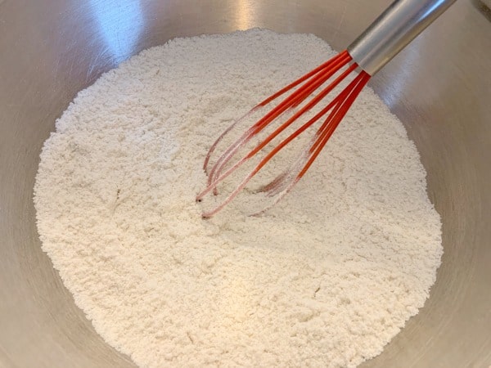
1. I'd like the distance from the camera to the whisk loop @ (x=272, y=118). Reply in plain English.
About 42.1cm.
